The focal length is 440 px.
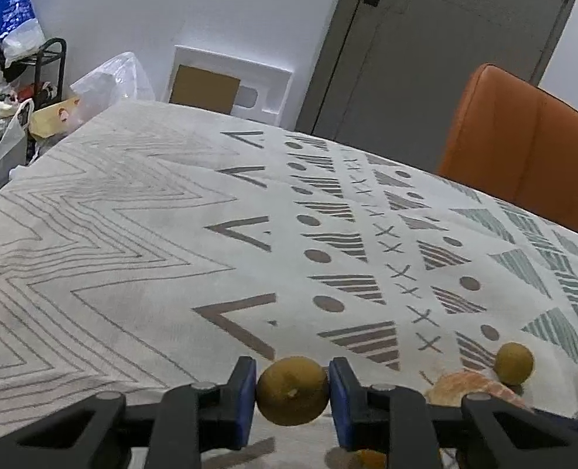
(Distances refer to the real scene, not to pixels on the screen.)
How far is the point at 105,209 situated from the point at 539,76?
184.7cm

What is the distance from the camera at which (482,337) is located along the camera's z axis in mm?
270

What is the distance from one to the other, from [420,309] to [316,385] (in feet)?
0.536

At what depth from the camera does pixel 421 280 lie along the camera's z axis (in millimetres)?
302

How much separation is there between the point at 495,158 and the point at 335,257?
57.7 centimetres

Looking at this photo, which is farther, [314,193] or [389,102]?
[389,102]

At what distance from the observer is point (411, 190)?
44.3 centimetres

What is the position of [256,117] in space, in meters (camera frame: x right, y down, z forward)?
(-0.126, -0.457, 1.660)

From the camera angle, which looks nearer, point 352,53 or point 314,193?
point 314,193

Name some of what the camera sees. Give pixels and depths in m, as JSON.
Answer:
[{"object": "brown round fruit", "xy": [293, 390], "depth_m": 0.122}]

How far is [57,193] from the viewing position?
268 millimetres

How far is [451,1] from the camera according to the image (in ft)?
4.640

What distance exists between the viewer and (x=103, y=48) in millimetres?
1521

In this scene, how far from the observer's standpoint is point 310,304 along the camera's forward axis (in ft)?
0.798

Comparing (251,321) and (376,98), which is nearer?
(251,321)

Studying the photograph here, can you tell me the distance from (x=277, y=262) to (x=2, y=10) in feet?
5.486

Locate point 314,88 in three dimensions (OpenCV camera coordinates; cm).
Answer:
(9.8, -57.1, 162.8)

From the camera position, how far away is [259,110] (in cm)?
165.3
